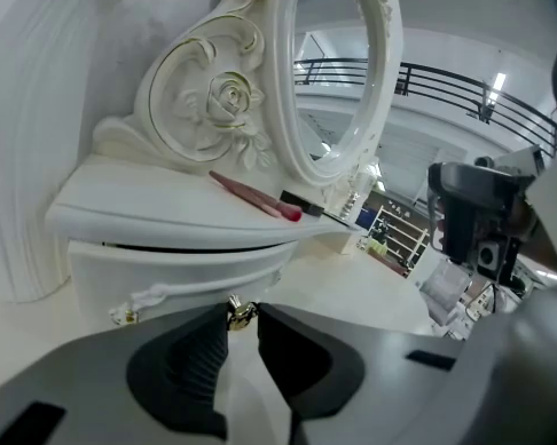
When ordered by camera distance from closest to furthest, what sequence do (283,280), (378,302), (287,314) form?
(287,314)
(283,280)
(378,302)

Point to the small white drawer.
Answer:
[175, 267]

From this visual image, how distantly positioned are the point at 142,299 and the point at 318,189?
1.435ft

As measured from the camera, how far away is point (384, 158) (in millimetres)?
3936

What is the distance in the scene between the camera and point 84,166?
0.227 feet

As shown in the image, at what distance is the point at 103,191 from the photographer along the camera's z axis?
0.058 metres

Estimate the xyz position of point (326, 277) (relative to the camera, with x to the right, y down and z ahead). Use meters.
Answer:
(0.095, 0.107, 0.335)

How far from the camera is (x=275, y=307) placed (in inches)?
3.84

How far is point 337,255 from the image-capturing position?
0.497m

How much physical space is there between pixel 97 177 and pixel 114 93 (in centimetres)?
11.4

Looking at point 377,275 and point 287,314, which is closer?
point 287,314

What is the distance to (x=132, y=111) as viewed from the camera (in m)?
0.119

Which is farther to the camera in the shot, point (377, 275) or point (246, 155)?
point (377, 275)

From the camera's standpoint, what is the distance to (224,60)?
0.144m

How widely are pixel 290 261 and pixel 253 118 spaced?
249mm

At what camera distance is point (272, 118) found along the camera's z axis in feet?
0.754

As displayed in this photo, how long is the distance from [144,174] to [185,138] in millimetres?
72

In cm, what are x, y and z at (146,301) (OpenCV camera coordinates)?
(-7.0, 4.4, 7.2)
